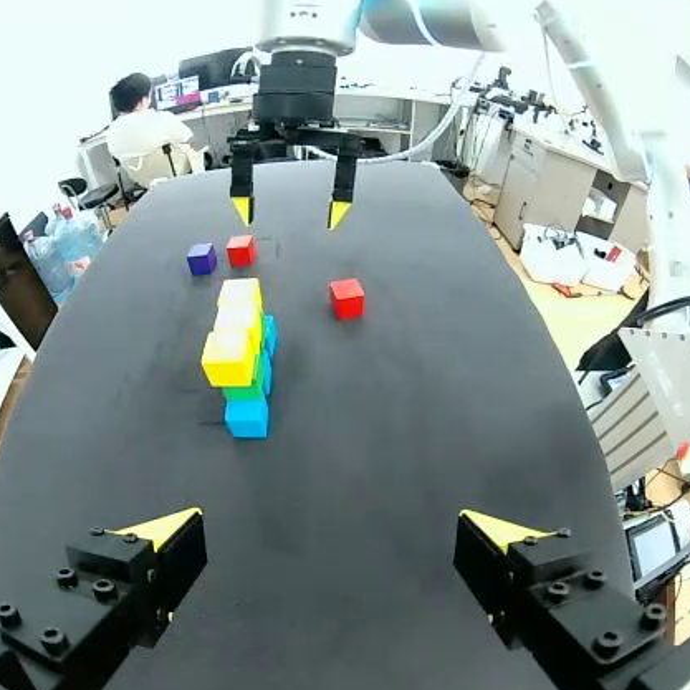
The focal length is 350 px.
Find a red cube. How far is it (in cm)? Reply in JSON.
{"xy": [348, 293], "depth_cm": 36.0}
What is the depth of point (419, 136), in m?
2.227
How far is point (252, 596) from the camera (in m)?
0.221
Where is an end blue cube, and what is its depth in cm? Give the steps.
Pixel: (244, 414)
Opposite edges: (225, 418), (267, 418)
Size in pixels = 267 - 225 = 42 px
Real size ~ 3.4 cm
Distance = focal length * real size / size in pixels = 350 * 3.4 / 42 = 28.3 cm
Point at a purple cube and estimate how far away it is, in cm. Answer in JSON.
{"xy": [201, 257], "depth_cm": 41.1}
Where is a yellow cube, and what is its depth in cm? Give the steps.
Pixel: (225, 351)
Opposite edges: (229, 330), (229, 384)
Size in pixels = 384 - 330 = 54 px
Real size ~ 4.0 cm
Distance = focal length * real size / size in pixels = 350 * 4.0 / 54 = 25.9 cm
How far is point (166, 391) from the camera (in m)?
0.326
